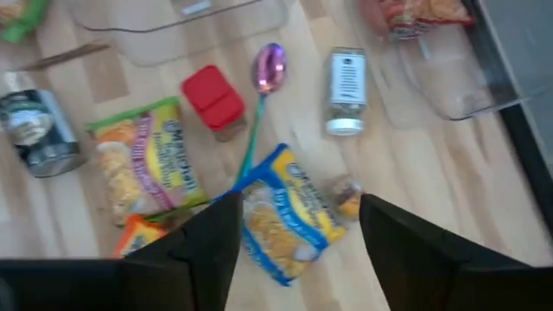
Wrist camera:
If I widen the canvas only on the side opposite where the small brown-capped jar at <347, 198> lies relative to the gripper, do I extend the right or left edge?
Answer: Left.
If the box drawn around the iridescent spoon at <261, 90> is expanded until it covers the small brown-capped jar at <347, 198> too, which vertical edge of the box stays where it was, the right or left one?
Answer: Left.
